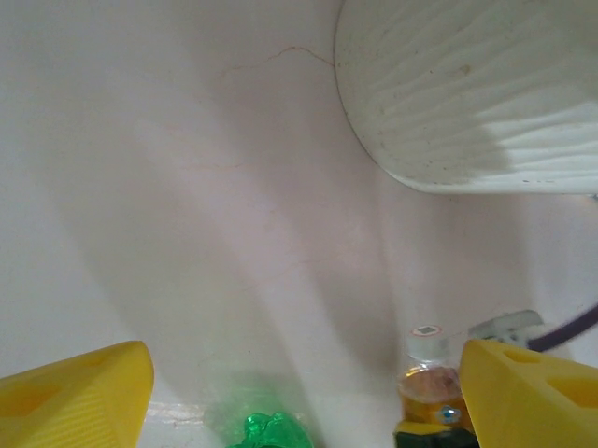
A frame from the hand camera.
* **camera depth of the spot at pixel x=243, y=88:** 0.267 m
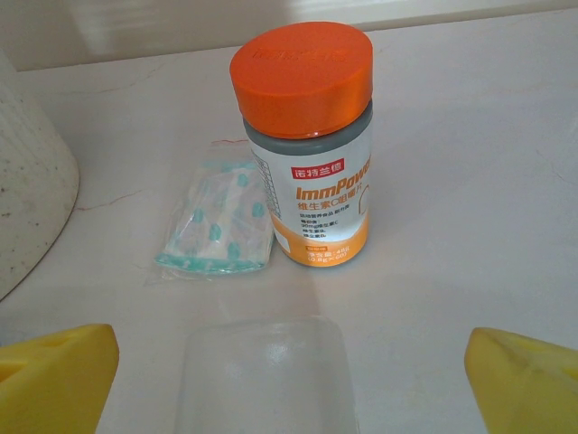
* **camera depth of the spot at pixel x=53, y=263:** 0.222 m
